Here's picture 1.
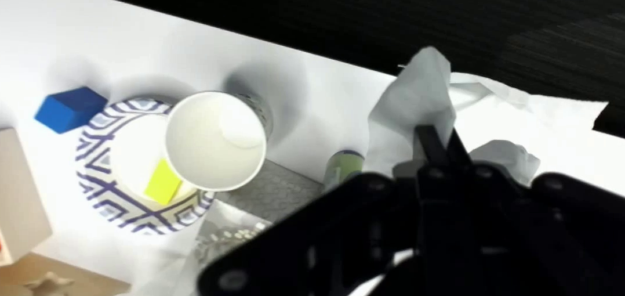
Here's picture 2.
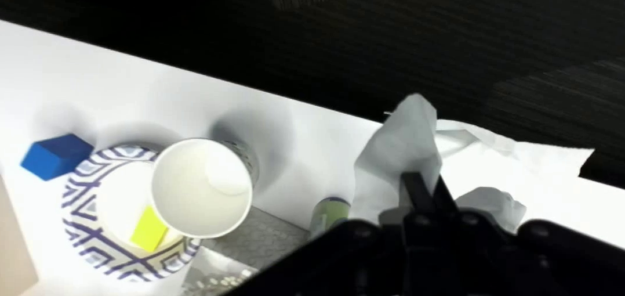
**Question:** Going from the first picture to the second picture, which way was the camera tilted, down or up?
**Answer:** up

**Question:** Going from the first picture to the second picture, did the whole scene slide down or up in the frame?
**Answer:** down

